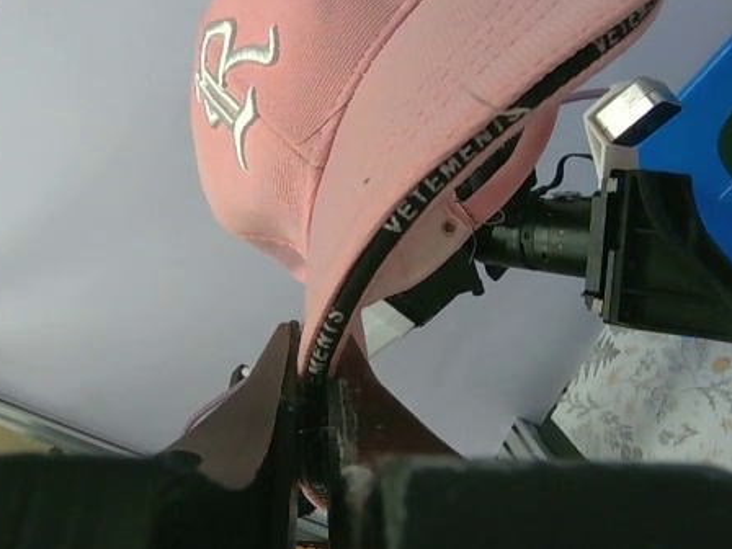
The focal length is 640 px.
Distance of the point at [144, 463] relative to the point at [18, 386]? Measure in cm. Tell me briefly. Just about 103.6 cm.
Distance of the point at [638, 401] from the lens? Measure in cm. Tell me briefly. Somewhere near 80.3 cm.
Given the point at [144, 463] and the point at [144, 208], return the one closer to the camera. Tell me briefly. The point at [144, 463], it seems.
How far into the scene is the point at [18, 386], counting from the camera? Measure in cm. Tell me briefly. 92.5 cm.
Determine whether the point at [267, 102] is positioned farther from the camera than the point at [471, 317]. Return a boolean. false
Along the viewing direction, how far away is the point at [118, 332]? Measure in cm. Tell me briefly. About 92.2 cm from the camera.
Straight-line distance, the point at [144, 208] to the point at [267, 102]? Measure in cm. Tell me briefly. Roughly 75.5 cm.
The point at [638, 401] from the point at [118, 332], distance? Measure in cm. Answer in a sentence. It comes to 70.4 cm.
